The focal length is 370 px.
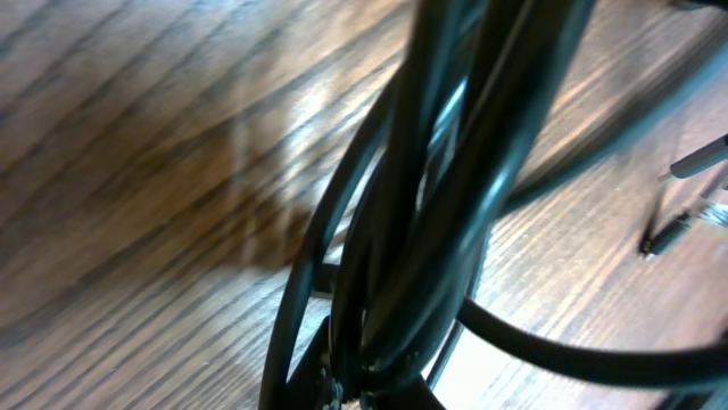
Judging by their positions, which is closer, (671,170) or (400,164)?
(400,164)

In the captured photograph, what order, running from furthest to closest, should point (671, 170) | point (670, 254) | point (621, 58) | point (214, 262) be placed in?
point (670, 254)
point (671, 170)
point (621, 58)
point (214, 262)

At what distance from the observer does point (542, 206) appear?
0.15 meters

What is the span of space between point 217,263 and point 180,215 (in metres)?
0.02

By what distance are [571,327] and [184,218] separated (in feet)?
0.64

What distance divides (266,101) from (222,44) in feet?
0.05

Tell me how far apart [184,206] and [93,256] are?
0.077 ft

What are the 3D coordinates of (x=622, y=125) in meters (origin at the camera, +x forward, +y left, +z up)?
(0.156, -0.110, 0.034)

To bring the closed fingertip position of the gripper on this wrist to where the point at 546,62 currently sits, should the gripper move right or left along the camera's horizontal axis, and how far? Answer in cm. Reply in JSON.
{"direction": "right", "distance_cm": 2.8}

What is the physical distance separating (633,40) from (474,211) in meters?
0.13

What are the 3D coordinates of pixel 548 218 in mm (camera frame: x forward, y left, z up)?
(155, -77, -5)

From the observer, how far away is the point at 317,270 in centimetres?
11.0

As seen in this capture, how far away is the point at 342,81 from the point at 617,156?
13.3 centimetres

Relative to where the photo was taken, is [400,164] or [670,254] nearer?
[400,164]

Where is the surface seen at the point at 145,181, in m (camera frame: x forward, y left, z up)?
(0.086, 0.052, 0.006)

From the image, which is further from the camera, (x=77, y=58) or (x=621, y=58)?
(x=621, y=58)

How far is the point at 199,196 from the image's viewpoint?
0.09 m

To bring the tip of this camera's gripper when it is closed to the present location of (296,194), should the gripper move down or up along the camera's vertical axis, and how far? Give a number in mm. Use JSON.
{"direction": "up", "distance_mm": 37}

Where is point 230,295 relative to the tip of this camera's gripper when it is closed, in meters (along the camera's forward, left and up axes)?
(0.010, 0.038, 0.008)

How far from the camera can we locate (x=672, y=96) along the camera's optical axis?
0.16m

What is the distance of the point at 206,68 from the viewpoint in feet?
0.28

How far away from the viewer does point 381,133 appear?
0.334 feet

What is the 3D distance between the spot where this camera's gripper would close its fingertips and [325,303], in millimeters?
27

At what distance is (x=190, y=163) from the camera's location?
8.9cm

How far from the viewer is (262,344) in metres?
0.12

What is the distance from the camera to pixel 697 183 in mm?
201

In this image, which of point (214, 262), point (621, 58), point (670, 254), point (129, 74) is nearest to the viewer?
point (129, 74)
